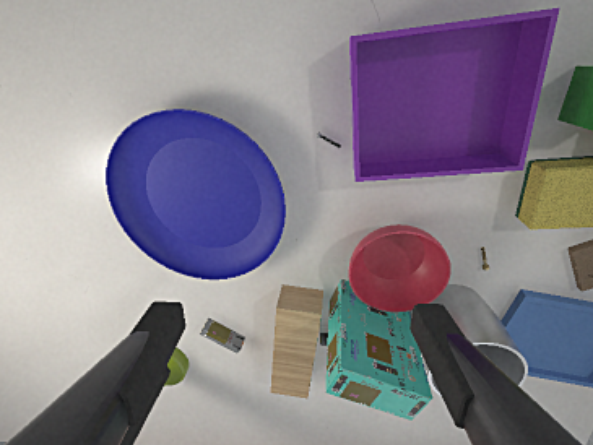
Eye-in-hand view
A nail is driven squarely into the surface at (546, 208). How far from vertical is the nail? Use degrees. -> 1 deg
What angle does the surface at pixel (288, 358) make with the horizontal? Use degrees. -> 0 deg
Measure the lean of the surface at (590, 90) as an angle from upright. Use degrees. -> 0 deg
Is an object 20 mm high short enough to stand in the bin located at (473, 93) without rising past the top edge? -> yes
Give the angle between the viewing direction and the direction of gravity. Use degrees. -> 28 deg
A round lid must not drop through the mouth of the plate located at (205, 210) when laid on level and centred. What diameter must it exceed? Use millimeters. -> 203 mm
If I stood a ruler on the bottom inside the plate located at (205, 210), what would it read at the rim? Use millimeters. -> 25 mm
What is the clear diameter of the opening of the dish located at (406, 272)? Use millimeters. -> 106 mm
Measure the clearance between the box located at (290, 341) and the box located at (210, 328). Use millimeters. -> 50 mm
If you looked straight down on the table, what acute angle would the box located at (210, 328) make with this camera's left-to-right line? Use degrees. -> 33 deg
